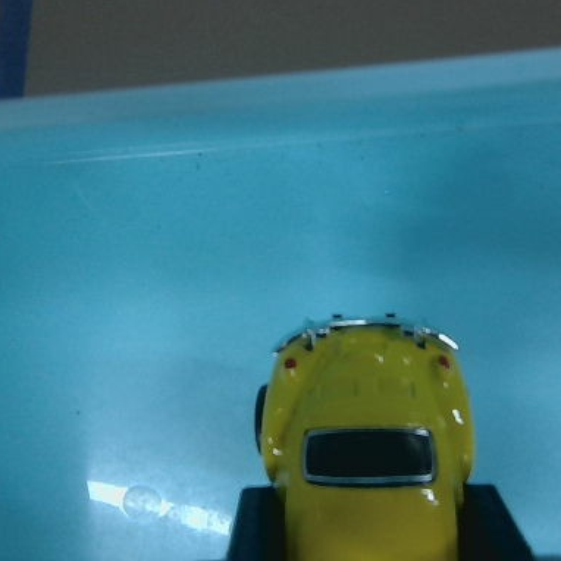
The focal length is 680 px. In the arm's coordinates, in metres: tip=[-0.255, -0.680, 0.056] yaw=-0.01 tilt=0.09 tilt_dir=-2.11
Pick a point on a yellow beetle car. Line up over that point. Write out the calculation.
Yellow beetle car: pixel (364, 500)
Where the gripper would land: (368, 526)
Error right in the image ≈ 0.000 m
Error up in the image ≈ 0.018 m
Image right, in the arm's axes = (cos(yaw), sin(yaw)) = (cos(-0.01), sin(-0.01)) = (1.000, -0.010)
Image up, in the arm's axes = (-sin(yaw), cos(yaw)) = (0.010, 1.000)
Move = error right × image right + error up × image up = 0.000 × (1.000, -0.010) + 0.018 × (0.010, 1.000) = (0.000, 0.018) m
Goal = tip + move = (-0.255, -0.680) + (0.000, 0.018) = (-0.255, -0.662) m
Distance to move = √(0.000² + 0.018²) = 0.018 m
Lined up to begin with (within 0.02 m)? 0.018 < 0.02, so yes
